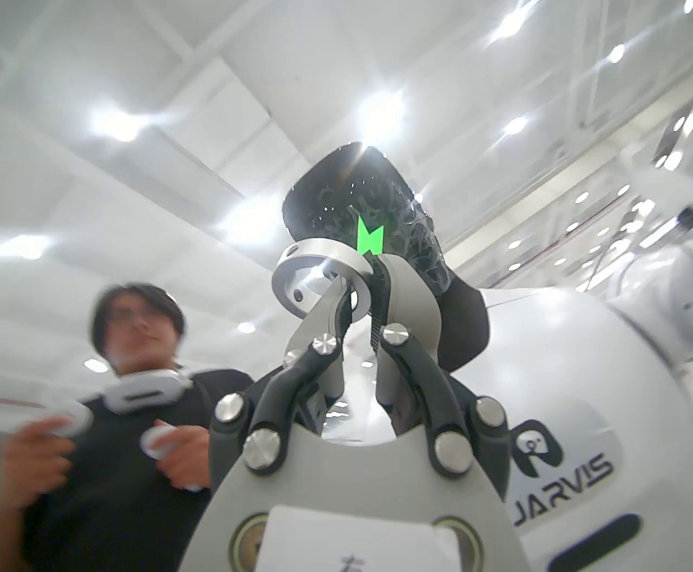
the spot at pixel (x=505, y=47) range from camera (inches):
99.4
the spot at pixel (x=139, y=359) compared to the spot at pixel (x=413, y=410), nearer:
spot at pixel (x=413, y=410)
camera depth of the spot at pixel (x=503, y=71) (inches):
105.3
